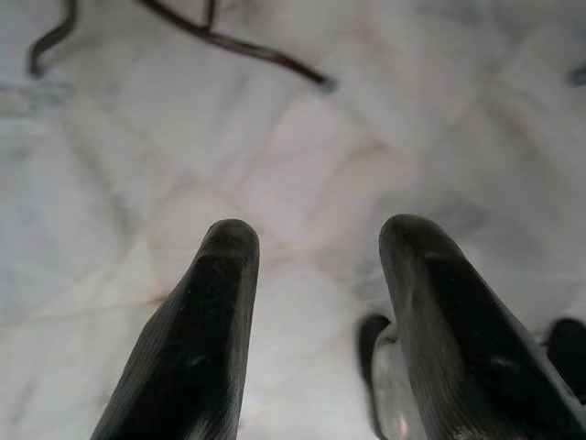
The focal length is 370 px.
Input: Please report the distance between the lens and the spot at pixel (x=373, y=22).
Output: Around 78.0 cm.
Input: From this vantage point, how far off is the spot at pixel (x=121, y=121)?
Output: Around 78.8 cm.
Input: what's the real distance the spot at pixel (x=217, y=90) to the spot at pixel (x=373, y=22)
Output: Around 35.6 cm.
